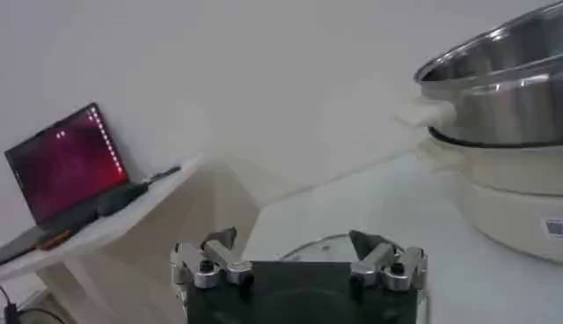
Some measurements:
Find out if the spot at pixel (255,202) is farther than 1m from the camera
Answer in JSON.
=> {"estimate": false}
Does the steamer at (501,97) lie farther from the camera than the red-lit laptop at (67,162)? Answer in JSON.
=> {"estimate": false}
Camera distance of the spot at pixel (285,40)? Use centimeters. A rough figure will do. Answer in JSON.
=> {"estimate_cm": 68}
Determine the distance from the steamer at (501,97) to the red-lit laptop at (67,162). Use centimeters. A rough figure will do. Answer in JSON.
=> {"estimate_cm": 106}
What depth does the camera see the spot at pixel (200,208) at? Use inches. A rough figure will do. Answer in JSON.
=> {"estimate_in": 35}
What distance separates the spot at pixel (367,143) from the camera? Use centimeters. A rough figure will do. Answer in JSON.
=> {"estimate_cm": 72}
